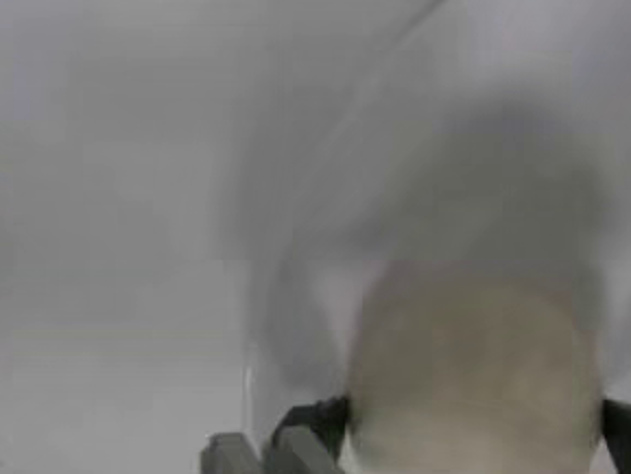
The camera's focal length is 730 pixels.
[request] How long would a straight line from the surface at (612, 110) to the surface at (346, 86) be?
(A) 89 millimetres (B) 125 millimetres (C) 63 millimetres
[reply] A
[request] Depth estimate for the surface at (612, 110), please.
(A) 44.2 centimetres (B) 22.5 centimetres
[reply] B
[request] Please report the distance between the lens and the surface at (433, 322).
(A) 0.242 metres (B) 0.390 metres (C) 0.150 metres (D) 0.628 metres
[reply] A
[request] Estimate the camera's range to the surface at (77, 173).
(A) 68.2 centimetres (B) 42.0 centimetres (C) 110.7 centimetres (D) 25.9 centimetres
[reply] D
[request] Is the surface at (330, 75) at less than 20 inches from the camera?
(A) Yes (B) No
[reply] A
